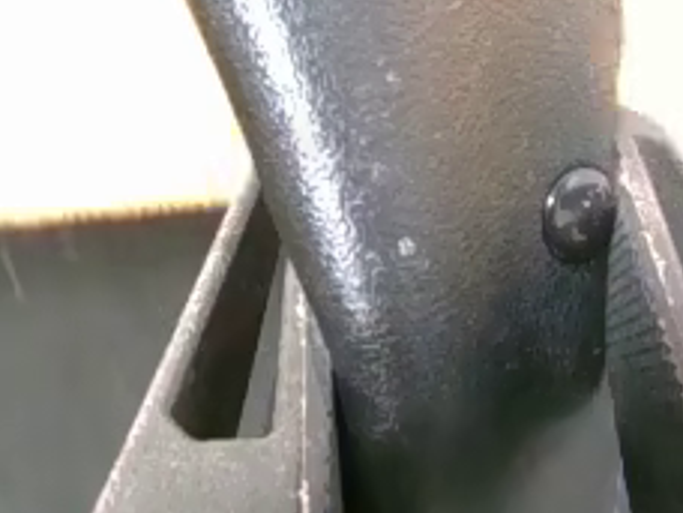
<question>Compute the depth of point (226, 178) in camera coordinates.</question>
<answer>26.7 centimeters</answer>
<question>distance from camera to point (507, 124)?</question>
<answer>9.3 centimeters</answer>
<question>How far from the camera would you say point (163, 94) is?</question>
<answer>26.7 centimeters</answer>
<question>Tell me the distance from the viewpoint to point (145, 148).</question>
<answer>26.6 centimeters</answer>
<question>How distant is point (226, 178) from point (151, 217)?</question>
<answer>2.5 centimeters</answer>
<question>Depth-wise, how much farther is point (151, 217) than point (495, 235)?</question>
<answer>17.7 centimeters</answer>
